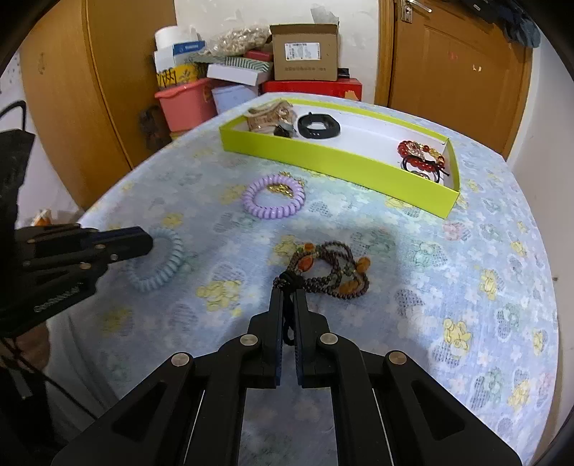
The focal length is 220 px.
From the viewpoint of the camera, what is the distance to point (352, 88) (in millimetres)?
681

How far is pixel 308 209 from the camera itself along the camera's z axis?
0.18 meters

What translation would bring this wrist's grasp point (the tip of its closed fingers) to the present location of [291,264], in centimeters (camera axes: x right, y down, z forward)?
(0.3, -2.0, 1.9)

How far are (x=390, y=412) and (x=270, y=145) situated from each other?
0.789 feet

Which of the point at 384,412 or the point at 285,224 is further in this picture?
the point at 285,224

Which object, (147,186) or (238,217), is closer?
(238,217)

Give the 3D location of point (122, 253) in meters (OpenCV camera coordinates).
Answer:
(-0.118, 0.009, 0.128)

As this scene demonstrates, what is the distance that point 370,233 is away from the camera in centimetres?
16.3

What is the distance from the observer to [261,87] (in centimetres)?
73.4

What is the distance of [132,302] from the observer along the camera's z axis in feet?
0.44

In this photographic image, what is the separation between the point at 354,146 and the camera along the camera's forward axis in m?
0.25

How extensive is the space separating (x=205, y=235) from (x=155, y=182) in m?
0.14

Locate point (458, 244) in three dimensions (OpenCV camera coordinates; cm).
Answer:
(15.1, 0.3, 15.0)

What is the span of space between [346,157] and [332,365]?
0.17m

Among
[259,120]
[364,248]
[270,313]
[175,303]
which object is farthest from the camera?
[259,120]

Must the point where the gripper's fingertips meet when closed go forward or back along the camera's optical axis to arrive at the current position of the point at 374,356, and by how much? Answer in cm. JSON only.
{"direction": "back", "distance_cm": 5.9}

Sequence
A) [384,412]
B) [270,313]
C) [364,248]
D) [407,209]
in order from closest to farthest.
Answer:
[384,412], [270,313], [364,248], [407,209]

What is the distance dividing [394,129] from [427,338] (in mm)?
278

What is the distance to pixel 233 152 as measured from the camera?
10.25 inches

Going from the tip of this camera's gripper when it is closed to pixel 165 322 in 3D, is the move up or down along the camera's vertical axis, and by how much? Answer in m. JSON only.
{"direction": "down", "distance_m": 0.019}

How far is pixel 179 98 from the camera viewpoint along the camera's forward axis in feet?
2.17

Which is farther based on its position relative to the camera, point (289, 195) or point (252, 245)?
point (289, 195)

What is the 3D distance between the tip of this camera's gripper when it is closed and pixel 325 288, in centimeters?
2.6

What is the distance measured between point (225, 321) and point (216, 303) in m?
0.01

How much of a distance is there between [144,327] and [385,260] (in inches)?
6.99

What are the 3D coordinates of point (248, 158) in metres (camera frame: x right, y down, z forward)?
(-0.044, -0.097, 0.246)

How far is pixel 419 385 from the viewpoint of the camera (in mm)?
50
